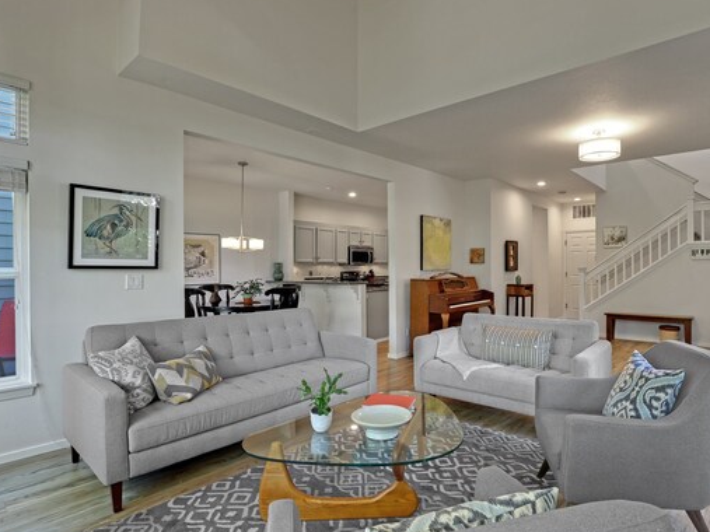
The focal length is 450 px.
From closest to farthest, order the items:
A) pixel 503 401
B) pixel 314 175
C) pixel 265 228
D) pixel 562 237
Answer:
pixel 503 401
pixel 314 175
pixel 265 228
pixel 562 237

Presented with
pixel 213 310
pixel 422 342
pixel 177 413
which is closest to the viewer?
pixel 177 413

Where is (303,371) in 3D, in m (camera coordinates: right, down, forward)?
(-0.38, 0.79, 3.42)

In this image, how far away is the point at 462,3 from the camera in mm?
3847

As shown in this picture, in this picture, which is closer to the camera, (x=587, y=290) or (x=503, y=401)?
(x=503, y=401)

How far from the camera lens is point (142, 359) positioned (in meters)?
2.83

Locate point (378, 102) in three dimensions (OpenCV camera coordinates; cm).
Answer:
(25, -162, 449)

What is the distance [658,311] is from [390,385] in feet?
16.2

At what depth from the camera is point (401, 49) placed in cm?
428

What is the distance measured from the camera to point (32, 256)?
312 cm

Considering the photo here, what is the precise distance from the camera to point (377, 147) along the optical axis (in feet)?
17.4

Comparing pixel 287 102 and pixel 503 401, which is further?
pixel 287 102

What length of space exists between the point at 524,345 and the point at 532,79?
204 cm

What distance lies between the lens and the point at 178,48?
3.30 meters

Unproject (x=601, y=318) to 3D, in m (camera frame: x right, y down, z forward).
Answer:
(4.20, 0.89, 7.42)

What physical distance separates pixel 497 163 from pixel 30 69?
495cm

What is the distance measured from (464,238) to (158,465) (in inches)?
222

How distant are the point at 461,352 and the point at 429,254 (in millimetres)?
2633

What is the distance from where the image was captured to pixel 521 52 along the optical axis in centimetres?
339

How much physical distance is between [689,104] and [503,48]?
176 centimetres

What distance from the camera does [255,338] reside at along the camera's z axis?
3678 millimetres

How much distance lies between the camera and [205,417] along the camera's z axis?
2.68 metres

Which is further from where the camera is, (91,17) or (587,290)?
(587,290)
